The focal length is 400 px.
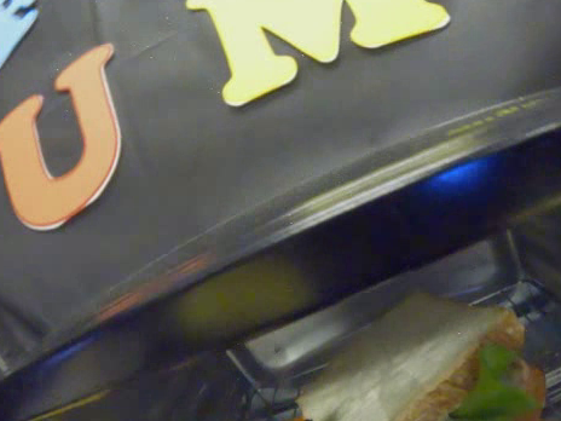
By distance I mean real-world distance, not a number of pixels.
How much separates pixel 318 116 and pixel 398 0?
236 millimetres

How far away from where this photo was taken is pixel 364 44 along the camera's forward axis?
49.3cm

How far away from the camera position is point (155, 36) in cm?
55.2

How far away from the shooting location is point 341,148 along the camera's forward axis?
0.51 metres

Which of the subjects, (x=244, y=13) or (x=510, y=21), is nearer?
(x=510, y=21)

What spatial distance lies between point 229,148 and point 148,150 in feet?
0.42

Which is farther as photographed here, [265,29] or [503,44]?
[265,29]

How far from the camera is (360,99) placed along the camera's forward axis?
49.8cm

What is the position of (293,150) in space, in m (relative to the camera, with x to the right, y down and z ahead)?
(0.014, -0.091, 0.520)

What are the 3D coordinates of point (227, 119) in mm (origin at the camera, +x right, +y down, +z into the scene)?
(-79, -145, 533)

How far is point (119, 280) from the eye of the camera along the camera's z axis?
567 mm

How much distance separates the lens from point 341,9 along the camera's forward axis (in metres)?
0.50

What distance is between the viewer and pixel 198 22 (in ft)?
1.78

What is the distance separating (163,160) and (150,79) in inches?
6.00

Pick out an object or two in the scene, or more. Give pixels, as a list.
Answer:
- black electric oven (391, 191)

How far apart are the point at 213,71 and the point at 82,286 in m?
0.42

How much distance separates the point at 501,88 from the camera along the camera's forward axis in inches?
17.68
